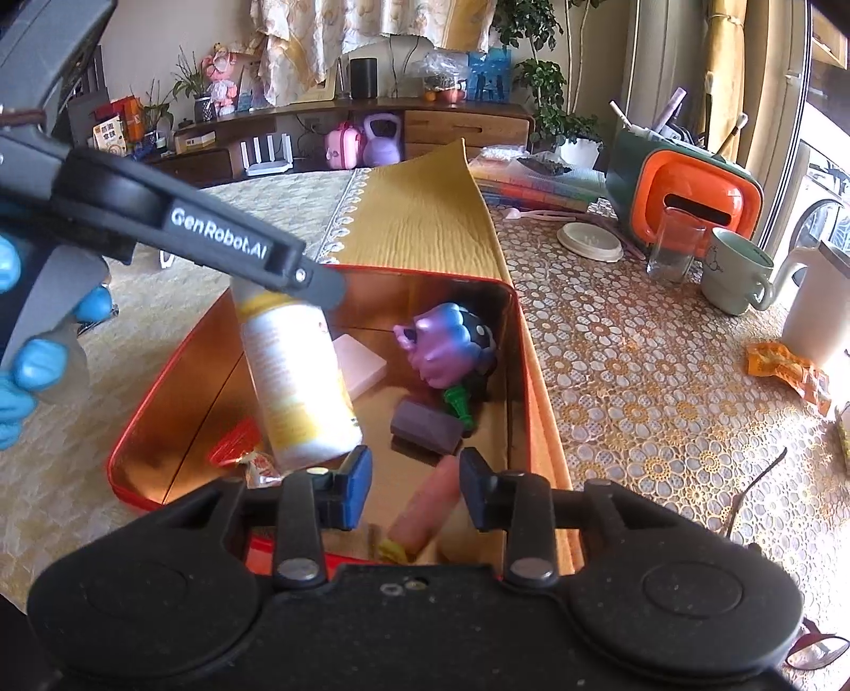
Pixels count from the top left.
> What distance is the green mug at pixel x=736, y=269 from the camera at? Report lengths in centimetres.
30.2 centimetres
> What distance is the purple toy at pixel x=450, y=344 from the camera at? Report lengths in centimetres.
20.9 centimetres
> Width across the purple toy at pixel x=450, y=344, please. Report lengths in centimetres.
4.9 centimetres
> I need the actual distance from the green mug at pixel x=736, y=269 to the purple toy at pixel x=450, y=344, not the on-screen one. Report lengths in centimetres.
33.6 centimetres
